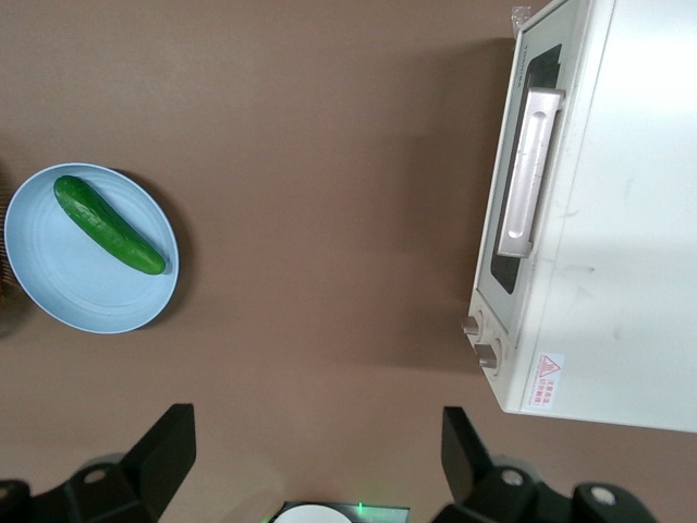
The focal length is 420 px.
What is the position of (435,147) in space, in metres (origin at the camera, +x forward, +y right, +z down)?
(0.515, 0.100, -0.141)

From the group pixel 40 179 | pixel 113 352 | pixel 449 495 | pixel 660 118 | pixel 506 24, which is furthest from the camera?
pixel 449 495

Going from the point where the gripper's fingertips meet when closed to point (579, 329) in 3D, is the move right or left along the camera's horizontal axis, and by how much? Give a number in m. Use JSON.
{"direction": "right", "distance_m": 0.199}

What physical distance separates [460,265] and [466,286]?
3.1 cm

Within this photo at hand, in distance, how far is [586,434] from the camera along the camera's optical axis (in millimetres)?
613

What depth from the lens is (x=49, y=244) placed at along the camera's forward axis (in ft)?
1.830

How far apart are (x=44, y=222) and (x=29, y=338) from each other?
181mm

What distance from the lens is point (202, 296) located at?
57.6cm

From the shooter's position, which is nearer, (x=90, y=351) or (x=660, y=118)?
(x=660, y=118)

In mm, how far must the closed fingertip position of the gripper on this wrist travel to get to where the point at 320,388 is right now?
473

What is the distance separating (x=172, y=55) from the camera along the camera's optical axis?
49.7 centimetres

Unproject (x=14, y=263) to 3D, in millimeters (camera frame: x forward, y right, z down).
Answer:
(551, -449, 1)

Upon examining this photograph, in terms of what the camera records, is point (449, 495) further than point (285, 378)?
Yes

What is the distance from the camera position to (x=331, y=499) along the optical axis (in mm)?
660

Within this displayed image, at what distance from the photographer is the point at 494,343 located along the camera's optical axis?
41.7 cm

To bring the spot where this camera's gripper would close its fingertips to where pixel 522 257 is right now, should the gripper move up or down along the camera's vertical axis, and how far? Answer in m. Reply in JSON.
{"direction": "up", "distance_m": 0.057}

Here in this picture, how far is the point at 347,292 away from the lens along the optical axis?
0.568 meters

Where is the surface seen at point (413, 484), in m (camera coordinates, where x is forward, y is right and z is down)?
(0.648, 0.093, 0.345)

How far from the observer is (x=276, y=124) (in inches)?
20.23

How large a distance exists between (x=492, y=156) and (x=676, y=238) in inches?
9.30

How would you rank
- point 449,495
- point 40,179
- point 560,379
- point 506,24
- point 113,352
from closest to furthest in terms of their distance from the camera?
point 560,379
point 506,24
point 40,179
point 113,352
point 449,495

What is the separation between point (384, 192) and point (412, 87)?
0.419 ft

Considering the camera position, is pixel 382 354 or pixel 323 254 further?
pixel 382 354

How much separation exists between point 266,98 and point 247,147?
6.3 cm

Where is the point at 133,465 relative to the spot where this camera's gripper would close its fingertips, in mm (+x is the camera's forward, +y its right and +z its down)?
(-51, -45, -2)

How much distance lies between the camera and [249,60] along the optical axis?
1.627 feet

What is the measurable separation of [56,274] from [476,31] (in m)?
0.623
